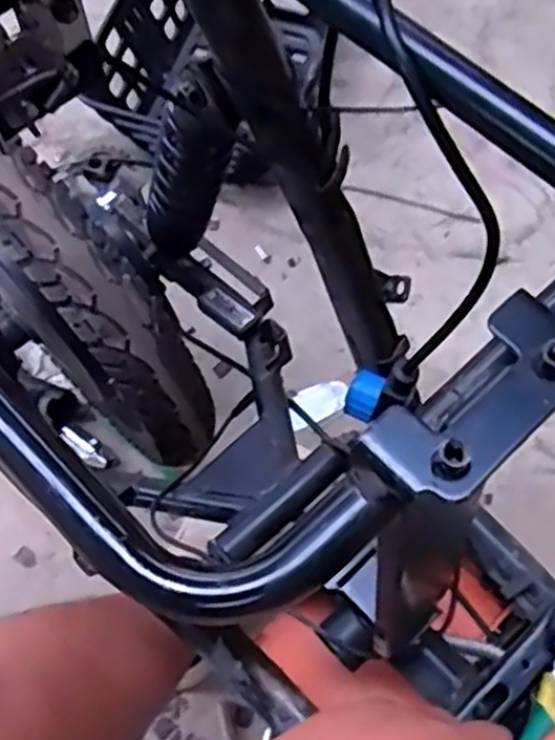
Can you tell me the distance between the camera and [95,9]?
4.119ft

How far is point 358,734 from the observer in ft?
0.933

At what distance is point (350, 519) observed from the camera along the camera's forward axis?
0.226 metres

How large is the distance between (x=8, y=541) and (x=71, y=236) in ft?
1.497

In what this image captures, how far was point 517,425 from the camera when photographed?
21.7 cm

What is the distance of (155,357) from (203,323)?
1.245 feet

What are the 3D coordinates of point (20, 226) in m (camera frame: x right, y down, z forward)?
(-0.181, -0.100, 0.565)

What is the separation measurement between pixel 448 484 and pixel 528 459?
72.6 centimetres

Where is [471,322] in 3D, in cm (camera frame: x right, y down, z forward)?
(24.0, -5.6, 96.8)

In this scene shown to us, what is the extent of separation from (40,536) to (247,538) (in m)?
0.400

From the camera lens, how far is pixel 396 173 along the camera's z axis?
1081 millimetres

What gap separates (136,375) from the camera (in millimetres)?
604

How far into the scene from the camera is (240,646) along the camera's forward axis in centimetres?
53.5

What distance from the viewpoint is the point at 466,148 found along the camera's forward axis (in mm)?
1079

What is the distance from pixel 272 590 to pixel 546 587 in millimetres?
399

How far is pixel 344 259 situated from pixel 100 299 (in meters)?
0.191

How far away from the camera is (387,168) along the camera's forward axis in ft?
3.554

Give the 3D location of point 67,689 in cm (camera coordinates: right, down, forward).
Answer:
(-11.9, 18.2, 44.1)
